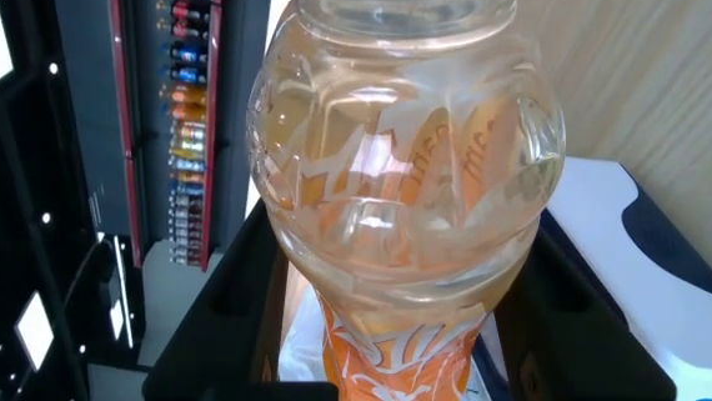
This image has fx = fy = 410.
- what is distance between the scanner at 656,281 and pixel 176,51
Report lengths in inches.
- Roughly 70.1in
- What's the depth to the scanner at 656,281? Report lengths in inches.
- Roughly 5.5in
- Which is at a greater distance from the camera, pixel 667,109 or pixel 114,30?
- Pixel 114,30
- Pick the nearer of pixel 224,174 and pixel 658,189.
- Pixel 658,189
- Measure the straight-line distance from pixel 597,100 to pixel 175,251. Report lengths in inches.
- Roughly 87.5in
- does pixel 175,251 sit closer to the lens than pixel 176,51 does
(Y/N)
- N
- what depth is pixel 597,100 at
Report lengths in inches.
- Roughly 8.4in
